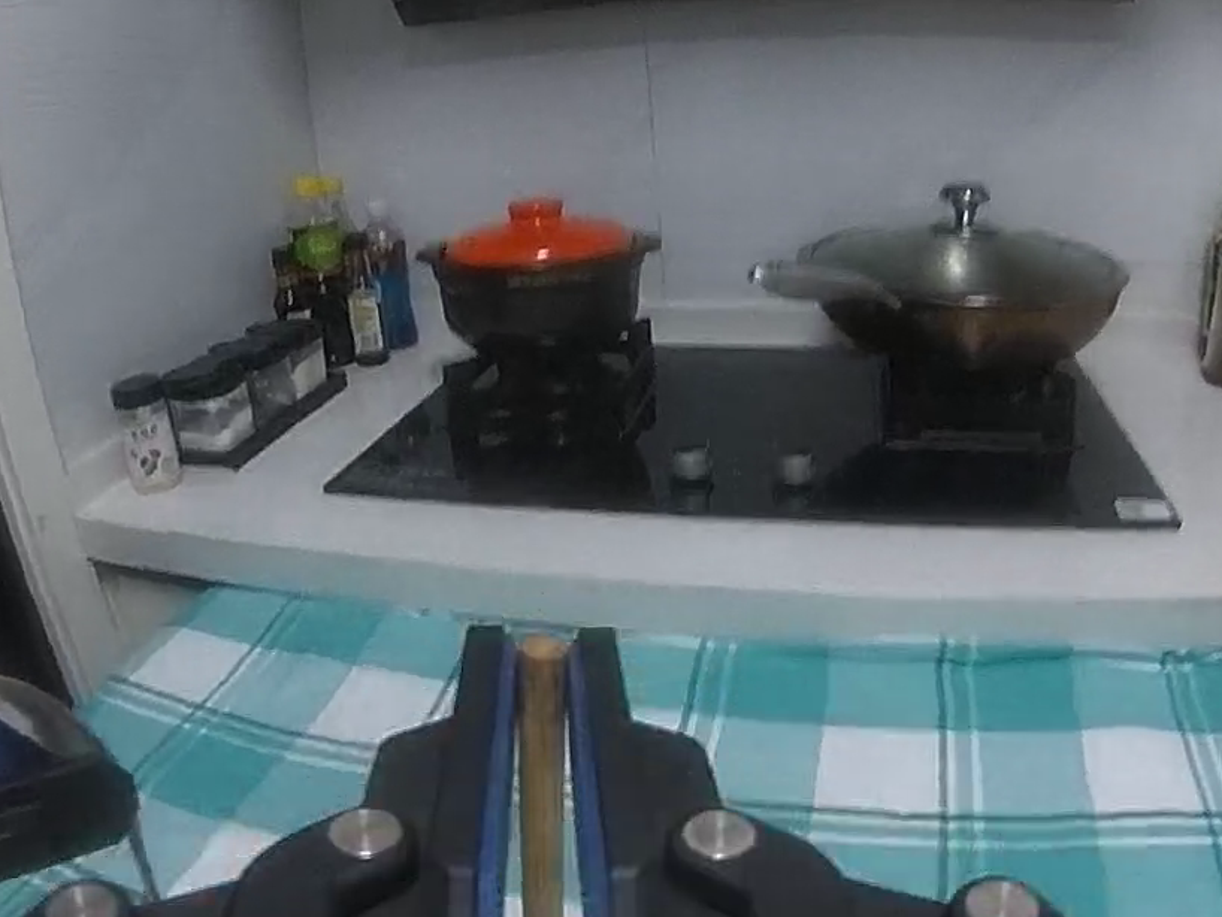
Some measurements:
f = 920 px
Q: How far off is the red-lidded pot from whoever took this picture? A rough figure will do.
A: Approx. 851 millimetres.
Q: How wide is the red-lidded pot, so I know how far to open the claw? A rough figure will do.
A: Approx. 199 millimetres.
Q: Give the 3D distance separating the red-lidded pot at pixel (546, 275) and the teal-checked cloth at pixel (1101, 781). A rough figure will do.
A: Approx. 631 millimetres.
Q: What's the distance from my viewpoint to the teal-checked cloth? A rough figure will do.
A: Approx. 454 millimetres.
